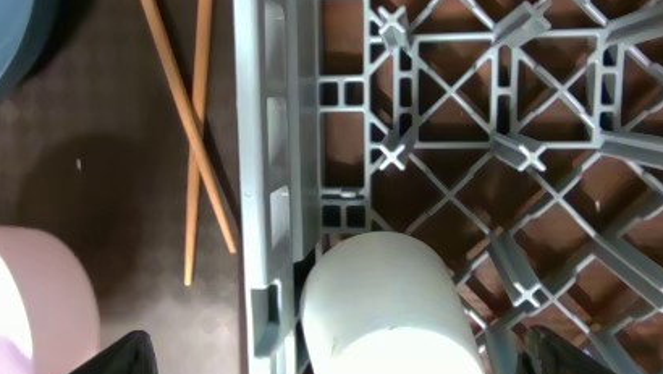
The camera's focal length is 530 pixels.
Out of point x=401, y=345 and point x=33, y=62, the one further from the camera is point x=33, y=62.
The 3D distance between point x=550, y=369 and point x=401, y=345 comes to 107 millimetres.
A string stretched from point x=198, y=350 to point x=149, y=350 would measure 254 millimetres.
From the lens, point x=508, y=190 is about 282 millimetres away.
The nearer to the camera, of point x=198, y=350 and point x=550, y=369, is point x=550, y=369.
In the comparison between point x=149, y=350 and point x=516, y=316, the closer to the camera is point x=149, y=350.
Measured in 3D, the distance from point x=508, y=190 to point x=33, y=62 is 276 millimetres.
